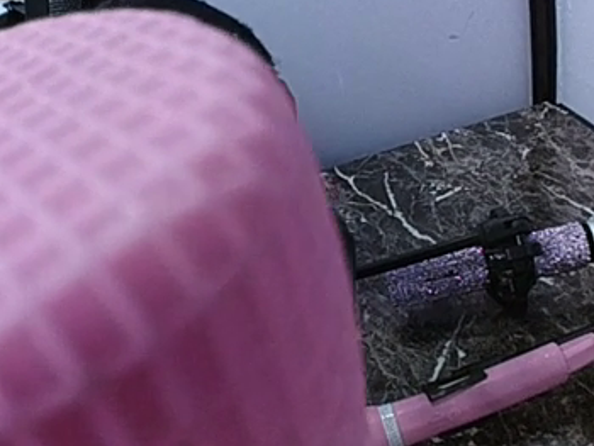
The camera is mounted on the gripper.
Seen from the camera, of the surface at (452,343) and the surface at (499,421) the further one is the surface at (452,343).
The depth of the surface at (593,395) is 42.1 cm.
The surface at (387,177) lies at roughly 72.4 cm from the camera.
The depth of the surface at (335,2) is 70.3 cm.
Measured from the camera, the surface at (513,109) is 87.0 cm away.
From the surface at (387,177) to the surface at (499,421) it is 37.1 cm.
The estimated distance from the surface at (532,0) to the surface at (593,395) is 58.3 cm.
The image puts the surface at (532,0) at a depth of 76.8 cm.
